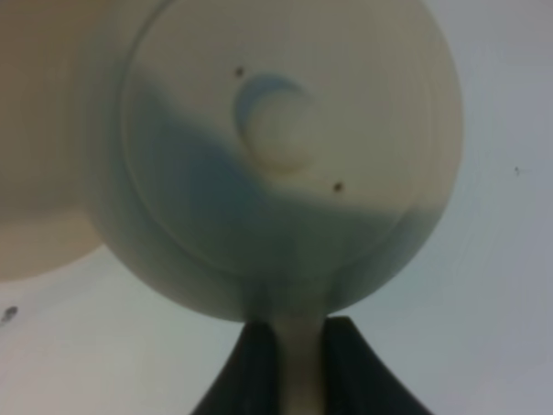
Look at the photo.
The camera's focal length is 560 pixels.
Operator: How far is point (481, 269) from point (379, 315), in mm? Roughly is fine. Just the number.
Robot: 64
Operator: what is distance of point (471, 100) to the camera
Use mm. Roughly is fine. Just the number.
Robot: 302
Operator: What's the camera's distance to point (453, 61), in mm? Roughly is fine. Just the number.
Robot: 296
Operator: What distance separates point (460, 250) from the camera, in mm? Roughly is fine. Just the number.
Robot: 323
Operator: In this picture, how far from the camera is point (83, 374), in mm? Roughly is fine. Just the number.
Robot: 291
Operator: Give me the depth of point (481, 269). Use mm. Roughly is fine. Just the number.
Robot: 325
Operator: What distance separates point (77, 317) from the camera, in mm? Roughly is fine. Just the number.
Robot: 262
